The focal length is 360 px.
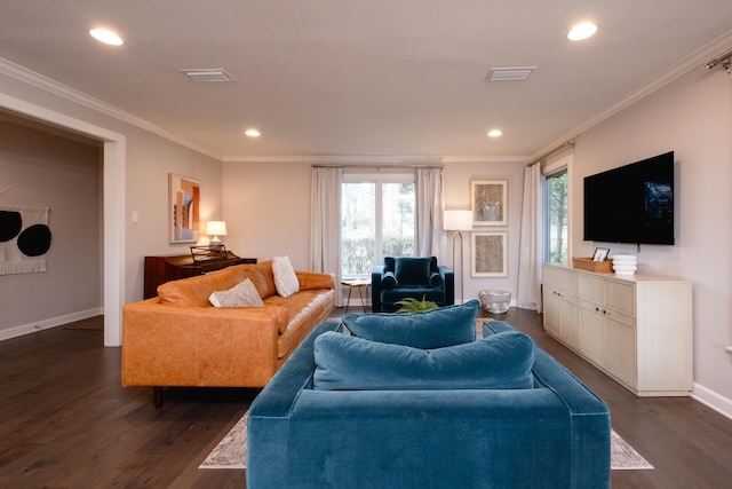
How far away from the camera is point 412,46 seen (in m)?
2.46

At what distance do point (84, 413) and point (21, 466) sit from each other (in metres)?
0.55

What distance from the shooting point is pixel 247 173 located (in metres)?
5.94

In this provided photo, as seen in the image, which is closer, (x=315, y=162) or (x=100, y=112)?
(x=100, y=112)

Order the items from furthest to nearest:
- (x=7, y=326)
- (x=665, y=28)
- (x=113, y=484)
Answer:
(x=7, y=326)
(x=665, y=28)
(x=113, y=484)

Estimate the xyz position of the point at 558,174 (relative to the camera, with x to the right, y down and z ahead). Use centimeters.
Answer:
(269, -97, 506)

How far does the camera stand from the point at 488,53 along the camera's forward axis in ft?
8.39

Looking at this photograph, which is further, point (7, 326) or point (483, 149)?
point (483, 149)

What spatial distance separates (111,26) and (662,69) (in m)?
3.90

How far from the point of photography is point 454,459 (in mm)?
967

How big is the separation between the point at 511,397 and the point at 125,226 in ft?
13.7

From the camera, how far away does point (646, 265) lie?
3.09 meters

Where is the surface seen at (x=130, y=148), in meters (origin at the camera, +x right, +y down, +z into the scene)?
(-2.59, -1.06, 4.00)

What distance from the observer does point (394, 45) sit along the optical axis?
96.3 inches

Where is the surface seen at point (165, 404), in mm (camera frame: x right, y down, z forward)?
(-1387, 1106, 2508)

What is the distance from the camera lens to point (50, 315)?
458 centimetres

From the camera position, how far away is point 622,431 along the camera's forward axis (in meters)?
2.15

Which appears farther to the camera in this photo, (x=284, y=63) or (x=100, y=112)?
(x=100, y=112)

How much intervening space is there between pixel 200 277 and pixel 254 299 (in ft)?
1.57

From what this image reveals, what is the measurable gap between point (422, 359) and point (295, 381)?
0.41m

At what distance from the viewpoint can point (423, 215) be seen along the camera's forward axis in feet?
18.8

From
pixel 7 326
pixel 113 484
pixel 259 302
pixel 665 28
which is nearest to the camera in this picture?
pixel 113 484

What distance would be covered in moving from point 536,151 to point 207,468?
218 inches
